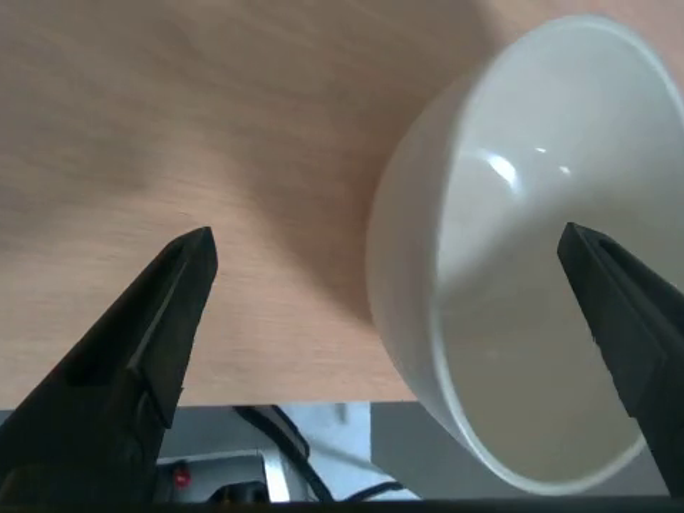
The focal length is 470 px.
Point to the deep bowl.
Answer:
(557, 271)

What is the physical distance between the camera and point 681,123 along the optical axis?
6.12 inches

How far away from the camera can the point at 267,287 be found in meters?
0.148

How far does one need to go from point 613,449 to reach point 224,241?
0.457 ft

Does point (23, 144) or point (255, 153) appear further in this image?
point (255, 153)

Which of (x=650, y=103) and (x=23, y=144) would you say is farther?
(x=650, y=103)

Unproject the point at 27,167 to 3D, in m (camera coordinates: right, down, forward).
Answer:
(-0.077, -0.022, 0.115)

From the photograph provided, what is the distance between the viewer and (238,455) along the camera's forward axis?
2.405ft

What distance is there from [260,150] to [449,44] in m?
0.098

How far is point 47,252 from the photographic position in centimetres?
11.7

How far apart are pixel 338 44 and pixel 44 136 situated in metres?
0.096

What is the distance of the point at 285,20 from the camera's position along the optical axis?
151 mm

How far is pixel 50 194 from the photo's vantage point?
117mm

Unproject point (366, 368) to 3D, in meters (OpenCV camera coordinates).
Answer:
(0.009, 0.041, 0.171)

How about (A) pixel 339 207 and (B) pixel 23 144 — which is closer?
(B) pixel 23 144

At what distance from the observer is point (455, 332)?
18.6cm

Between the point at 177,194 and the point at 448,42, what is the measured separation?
0.127 meters

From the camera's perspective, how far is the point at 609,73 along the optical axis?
0.146 meters
